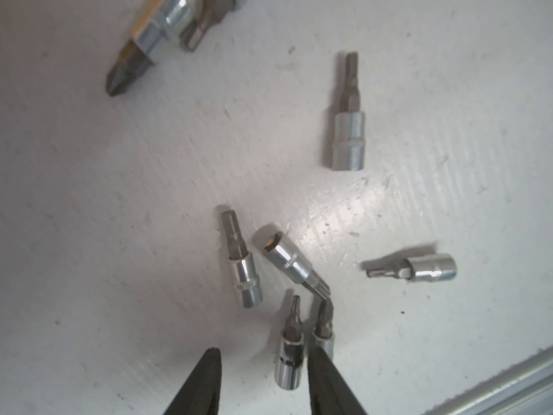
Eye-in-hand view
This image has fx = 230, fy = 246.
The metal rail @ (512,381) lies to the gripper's right.
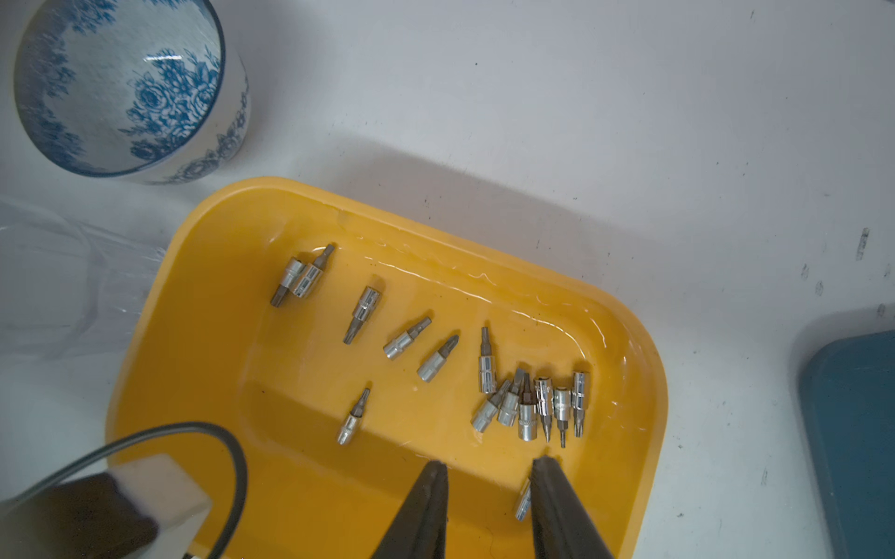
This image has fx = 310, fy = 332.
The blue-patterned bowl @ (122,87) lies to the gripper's left.
